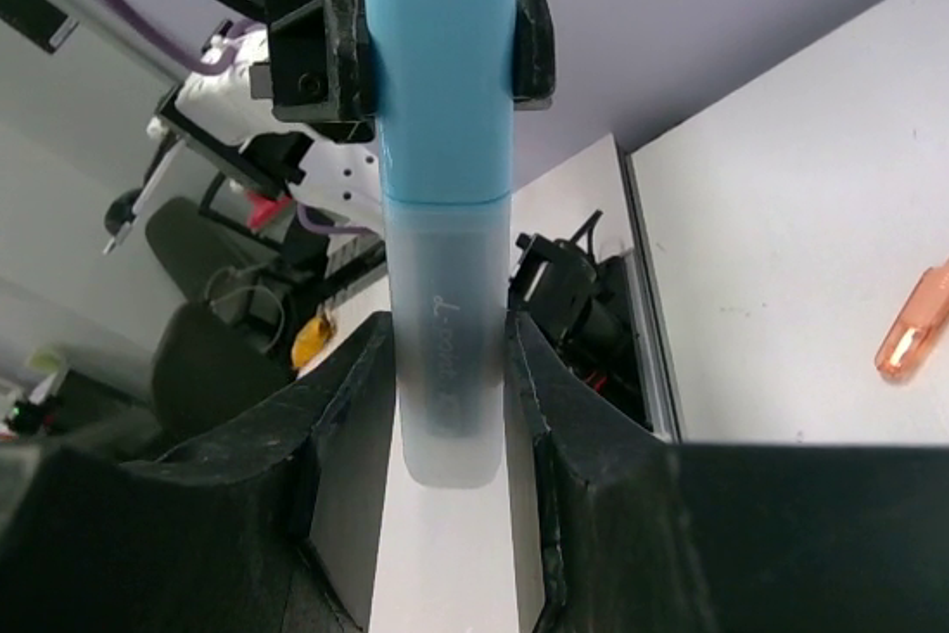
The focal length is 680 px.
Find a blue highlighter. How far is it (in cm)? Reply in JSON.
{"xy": [439, 4], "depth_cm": 10.5}
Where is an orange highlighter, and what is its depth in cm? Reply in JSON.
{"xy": [942, 286], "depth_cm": 45.5}
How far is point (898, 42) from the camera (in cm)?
61.1
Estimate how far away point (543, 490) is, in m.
0.07
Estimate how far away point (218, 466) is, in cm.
6.5
